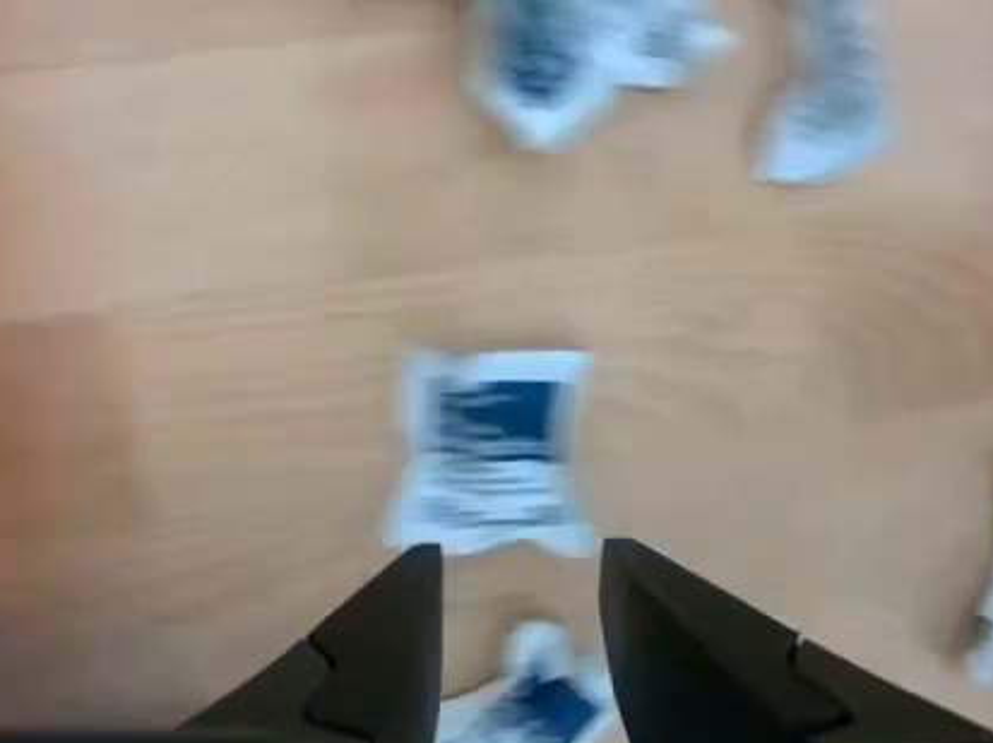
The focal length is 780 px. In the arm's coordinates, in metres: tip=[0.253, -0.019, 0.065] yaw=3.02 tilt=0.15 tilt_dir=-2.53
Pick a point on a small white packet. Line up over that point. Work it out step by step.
Small white packet: pixel (484, 405)
Spot straight below the gripper: (455, 438)
Offset right in the image ≈ 0.006 m
Offset up in the image ≈ 0.008 m
Image right, in the arm's axes = (cos(yaw), sin(yaw)) = (cos(3.02), sin(3.02)) = (-0.993, 0.121)
Image up, in the arm's axes = (-sin(yaw), cos(yaw)) = (-0.121, -0.993)
Move = offset right × image right + offset up × image up = 0.006 × (-0.993, 0.121) + 0.008 × (-0.121, -0.993) = (-0.007, -0.007) m
Goal = tip + move = (0.253, -0.019) + (-0.007, -0.007) = (0.246, -0.026) m
Length of the move = √((-0.007)² + (-0.007)²) = 0.010 m
Lined up already (within 0.02 m)? 0.010 < 0.02, so yes
